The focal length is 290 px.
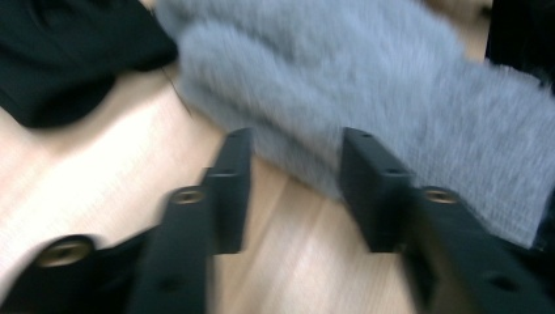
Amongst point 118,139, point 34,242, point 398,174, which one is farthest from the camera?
point 118,139

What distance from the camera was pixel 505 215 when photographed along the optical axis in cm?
12.8

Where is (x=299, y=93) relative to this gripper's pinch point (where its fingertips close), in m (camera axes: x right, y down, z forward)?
(0.000, -0.032, 0.022)

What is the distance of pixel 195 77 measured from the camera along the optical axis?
14.5 centimetres

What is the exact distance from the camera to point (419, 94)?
0.167m

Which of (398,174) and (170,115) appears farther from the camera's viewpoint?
(170,115)

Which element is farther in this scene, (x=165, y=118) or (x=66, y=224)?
(x=165, y=118)

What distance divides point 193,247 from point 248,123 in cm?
9.9

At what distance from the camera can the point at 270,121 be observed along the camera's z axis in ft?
0.464

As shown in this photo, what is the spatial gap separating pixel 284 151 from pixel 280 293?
0.231 ft

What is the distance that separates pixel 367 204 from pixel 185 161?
101mm

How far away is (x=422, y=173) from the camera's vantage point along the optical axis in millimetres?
148

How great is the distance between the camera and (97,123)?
0.147m

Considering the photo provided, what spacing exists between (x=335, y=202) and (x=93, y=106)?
0.139 meters

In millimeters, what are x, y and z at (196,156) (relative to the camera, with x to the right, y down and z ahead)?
(-43, 0, 153)

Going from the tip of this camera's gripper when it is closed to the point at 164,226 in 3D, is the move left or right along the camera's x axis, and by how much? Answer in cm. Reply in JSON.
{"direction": "left", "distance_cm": 3.5}

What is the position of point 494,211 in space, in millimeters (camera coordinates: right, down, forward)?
(100, 25, 130)

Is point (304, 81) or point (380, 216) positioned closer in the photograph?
point (380, 216)

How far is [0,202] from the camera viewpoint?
0.124 metres

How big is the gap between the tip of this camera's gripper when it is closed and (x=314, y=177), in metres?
0.046

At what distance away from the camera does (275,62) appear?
5.47 inches

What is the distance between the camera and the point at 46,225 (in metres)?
0.124

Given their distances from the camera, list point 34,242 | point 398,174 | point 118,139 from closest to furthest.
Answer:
1. point 398,174
2. point 34,242
3. point 118,139

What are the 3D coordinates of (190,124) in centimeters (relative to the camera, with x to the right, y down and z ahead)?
(-4.9, -1.8, 16.0)

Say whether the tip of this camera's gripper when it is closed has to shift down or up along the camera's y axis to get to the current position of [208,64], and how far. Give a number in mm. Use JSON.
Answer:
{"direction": "up", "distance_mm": 46}

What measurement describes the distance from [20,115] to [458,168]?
207mm

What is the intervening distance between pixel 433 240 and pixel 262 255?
94 millimetres
